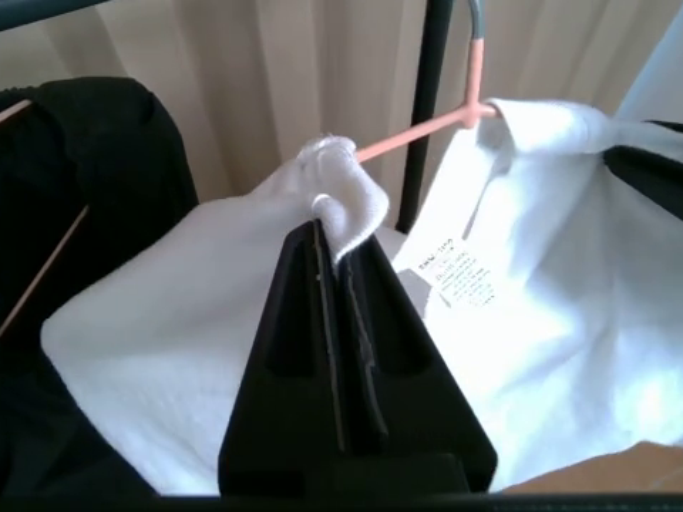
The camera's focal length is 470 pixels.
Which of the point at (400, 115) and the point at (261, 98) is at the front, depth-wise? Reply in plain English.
Of the two, the point at (400, 115) and the point at (261, 98), the one nearest the camera is the point at (261, 98).
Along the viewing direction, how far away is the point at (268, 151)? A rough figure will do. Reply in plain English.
The distance from the camera to the point at (268, 151) is 89 cm.
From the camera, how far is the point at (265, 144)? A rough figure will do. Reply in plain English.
In camera coordinates, the point at (265, 144) has a depth of 87 cm.
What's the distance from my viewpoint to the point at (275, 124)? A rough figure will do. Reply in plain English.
From the lens, the point at (275, 124) is about 84 cm away.
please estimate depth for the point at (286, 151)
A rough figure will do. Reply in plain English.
The point at (286, 151) appears at a camera distance of 90 cm.
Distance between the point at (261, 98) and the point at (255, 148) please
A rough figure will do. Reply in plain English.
The direct distance between the point at (261, 98) and the point at (255, 148) works out to 11 cm.
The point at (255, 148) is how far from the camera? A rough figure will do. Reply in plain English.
The camera depth at the point at (255, 148) is 87 cm.
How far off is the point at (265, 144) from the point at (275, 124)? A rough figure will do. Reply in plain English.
Measured in 3D, the distance from the point at (275, 124) to the point at (265, 144) is 5 cm.
